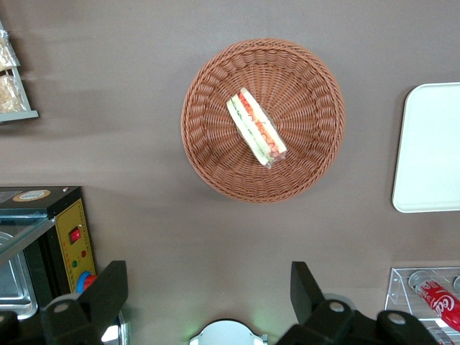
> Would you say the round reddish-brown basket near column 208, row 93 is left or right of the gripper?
Left
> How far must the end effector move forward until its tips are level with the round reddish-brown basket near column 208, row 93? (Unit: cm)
38.1 cm
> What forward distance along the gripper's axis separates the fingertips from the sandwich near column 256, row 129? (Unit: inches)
12.3 in
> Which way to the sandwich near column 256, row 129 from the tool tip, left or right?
Right
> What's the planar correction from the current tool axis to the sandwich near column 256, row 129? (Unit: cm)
Right 5.5 cm, up 7.8 cm
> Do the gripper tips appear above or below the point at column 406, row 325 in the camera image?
Above
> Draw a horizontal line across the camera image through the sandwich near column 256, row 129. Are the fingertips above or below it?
Below
